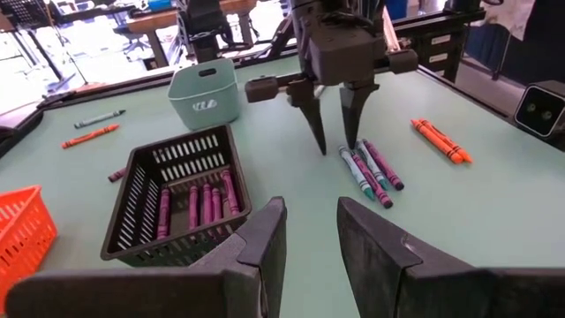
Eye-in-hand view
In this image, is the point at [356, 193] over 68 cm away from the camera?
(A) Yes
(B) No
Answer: B
